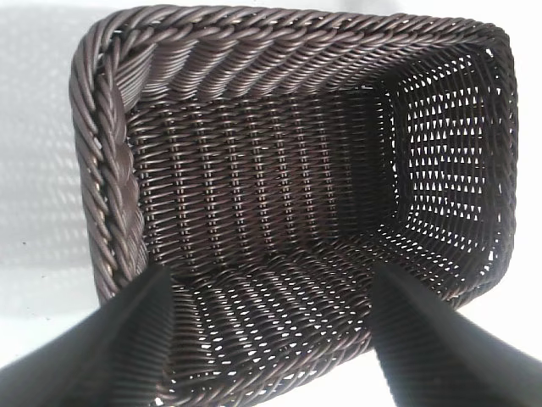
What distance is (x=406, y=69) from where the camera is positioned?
296mm

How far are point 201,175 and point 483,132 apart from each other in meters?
0.182

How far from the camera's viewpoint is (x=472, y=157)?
290 millimetres

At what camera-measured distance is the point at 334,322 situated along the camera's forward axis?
0.239 metres

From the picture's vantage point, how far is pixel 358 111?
33.3cm

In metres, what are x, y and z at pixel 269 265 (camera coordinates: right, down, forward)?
(-0.004, 0.050, 0.296)

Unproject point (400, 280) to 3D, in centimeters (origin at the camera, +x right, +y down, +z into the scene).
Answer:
(3.1, 2.2, 10.9)

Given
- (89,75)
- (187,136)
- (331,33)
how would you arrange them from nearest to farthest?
(89,75)
(331,33)
(187,136)

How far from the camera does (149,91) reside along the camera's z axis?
242mm

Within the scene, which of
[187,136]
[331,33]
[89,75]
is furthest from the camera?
[187,136]

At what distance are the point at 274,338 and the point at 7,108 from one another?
0.190 meters

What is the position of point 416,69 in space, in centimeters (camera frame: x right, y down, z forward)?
(9.5, -8.3, 29.7)

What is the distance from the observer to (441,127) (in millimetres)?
305

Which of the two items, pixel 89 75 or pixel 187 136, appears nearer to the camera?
pixel 89 75

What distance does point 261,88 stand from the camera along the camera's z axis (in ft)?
0.912

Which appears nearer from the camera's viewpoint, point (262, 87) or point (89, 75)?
point (89, 75)

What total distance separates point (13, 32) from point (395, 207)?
279 millimetres

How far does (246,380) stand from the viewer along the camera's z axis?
20.2 centimetres

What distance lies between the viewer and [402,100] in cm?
32.5

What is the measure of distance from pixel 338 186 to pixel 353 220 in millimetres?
30

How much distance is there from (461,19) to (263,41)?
127mm

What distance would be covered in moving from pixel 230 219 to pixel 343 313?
95 millimetres

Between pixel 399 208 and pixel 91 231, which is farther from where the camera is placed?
pixel 399 208
